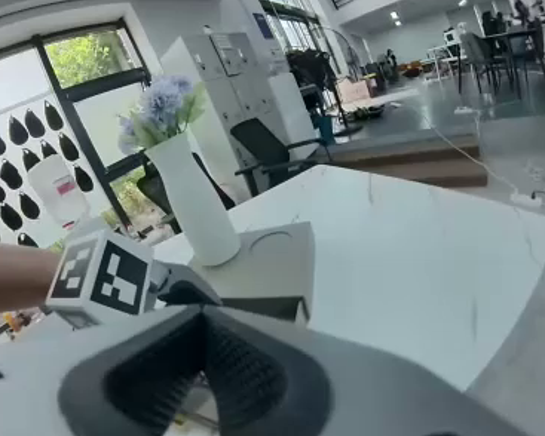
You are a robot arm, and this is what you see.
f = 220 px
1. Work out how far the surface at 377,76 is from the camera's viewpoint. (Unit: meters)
About 5.047 meters.
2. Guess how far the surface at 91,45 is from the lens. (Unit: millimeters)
About 1335 millimeters.
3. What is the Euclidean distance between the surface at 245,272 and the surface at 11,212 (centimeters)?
About 206.1 centimeters.
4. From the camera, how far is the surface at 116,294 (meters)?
About 0.145 meters.
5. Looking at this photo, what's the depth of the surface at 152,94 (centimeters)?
About 25.2 centimeters.
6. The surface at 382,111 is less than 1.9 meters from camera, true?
No.
